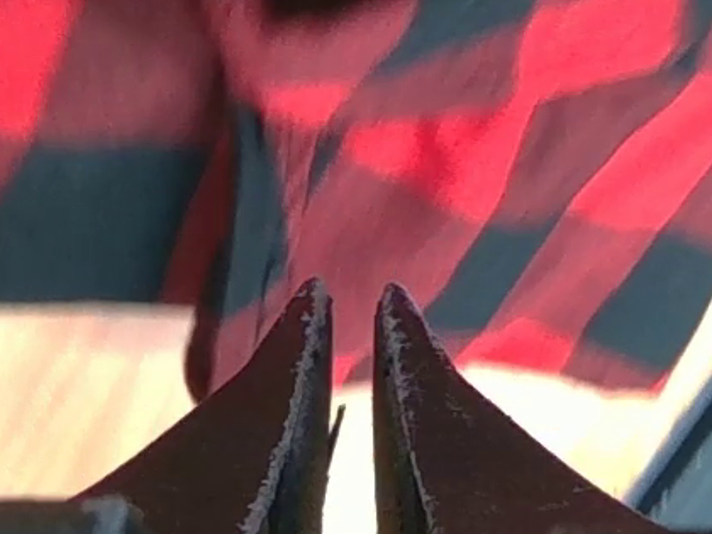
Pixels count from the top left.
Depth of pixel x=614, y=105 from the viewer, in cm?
23.2 cm.
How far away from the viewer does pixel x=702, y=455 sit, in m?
Roughly 0.410 m from the viewpoint.
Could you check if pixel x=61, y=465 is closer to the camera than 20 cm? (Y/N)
N
